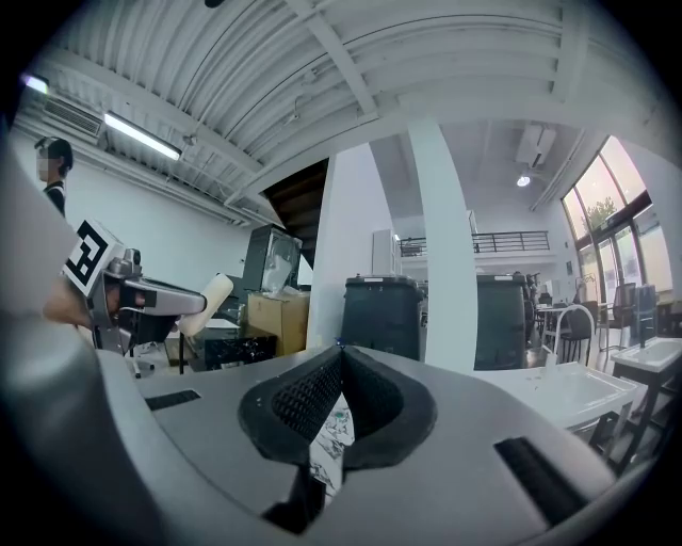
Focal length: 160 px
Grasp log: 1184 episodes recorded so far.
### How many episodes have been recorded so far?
1184 episodes

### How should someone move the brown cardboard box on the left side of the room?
Support it from underneath with both hands and keep it upright.

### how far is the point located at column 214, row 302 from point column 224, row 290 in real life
22 mm

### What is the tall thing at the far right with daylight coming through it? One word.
Window

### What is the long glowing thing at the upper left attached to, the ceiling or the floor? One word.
Ceiling

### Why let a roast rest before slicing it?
Resting helps the meat hold on to its juices when you cut it.

